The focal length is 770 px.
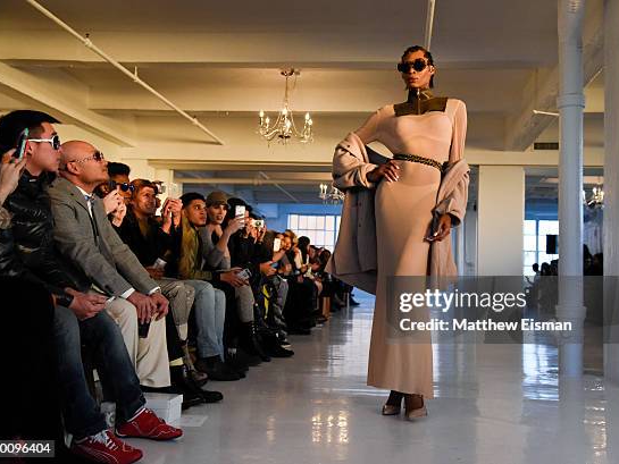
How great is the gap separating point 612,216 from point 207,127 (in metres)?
9.52

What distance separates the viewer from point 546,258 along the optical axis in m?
31.2

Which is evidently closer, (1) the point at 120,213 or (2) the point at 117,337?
(2) the point at 117,337

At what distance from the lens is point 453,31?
781cm

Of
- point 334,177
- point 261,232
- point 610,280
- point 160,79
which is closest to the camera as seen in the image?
point 334,177

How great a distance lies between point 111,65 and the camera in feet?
27.5

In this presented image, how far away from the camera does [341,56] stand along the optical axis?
26.7 feet

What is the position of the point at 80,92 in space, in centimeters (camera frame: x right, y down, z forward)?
(-332, -202, 1120)

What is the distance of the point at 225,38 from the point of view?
8229mm

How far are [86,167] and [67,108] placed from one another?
27.0ft

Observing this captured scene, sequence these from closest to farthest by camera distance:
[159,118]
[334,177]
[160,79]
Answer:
[334,177]
[160,79]
[159,118]

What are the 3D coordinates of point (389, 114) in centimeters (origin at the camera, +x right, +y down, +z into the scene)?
(38, -56, 364)

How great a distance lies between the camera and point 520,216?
1360 cm

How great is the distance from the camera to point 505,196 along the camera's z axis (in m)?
13.5

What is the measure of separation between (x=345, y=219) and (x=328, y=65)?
4951 millimetres

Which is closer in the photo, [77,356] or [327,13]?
[77,356]

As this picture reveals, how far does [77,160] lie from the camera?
9.69ft

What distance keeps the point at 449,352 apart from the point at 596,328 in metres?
3.67

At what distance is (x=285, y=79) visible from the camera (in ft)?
35.3

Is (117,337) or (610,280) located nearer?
(117,337)

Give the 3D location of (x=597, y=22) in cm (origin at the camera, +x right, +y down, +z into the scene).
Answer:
(235, -171, 622)

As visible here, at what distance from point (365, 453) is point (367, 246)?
3.86ft

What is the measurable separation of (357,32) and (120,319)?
5.76m
